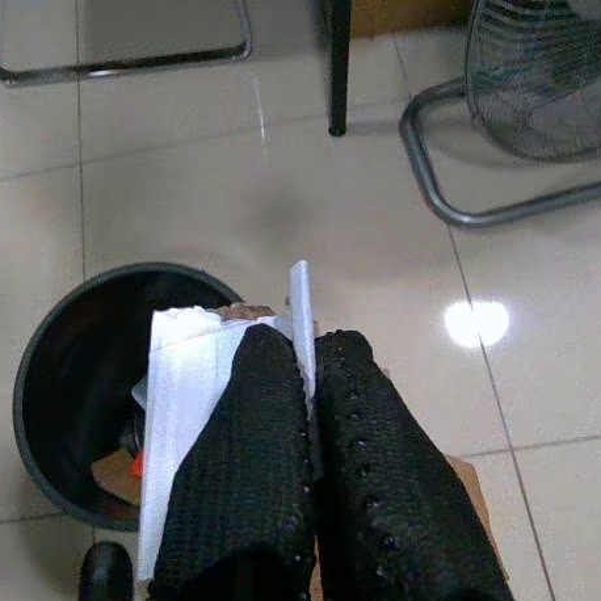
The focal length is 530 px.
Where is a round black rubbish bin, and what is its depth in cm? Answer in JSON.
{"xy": [84, 360], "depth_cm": 58.8}
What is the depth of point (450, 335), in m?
0.714
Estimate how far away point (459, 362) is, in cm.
70.1
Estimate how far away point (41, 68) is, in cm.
92.1
